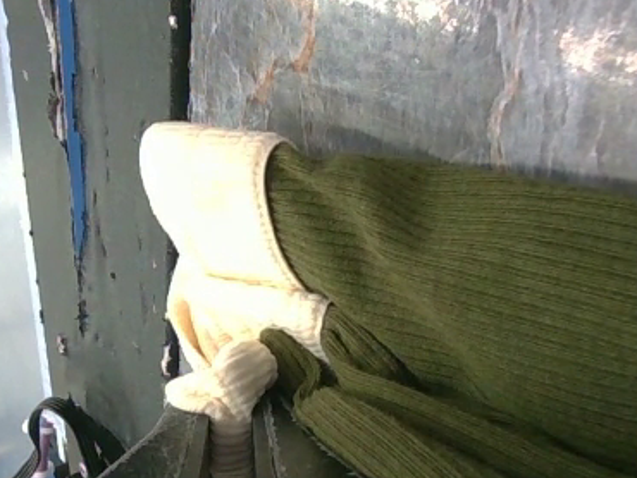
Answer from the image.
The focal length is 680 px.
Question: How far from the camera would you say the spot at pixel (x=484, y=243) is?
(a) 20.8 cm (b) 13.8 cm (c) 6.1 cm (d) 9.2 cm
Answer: d

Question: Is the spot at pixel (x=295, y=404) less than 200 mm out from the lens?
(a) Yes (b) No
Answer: a

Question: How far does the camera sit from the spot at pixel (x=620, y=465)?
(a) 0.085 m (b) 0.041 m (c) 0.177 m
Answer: a

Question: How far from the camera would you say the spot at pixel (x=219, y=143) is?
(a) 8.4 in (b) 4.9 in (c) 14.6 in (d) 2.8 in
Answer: b

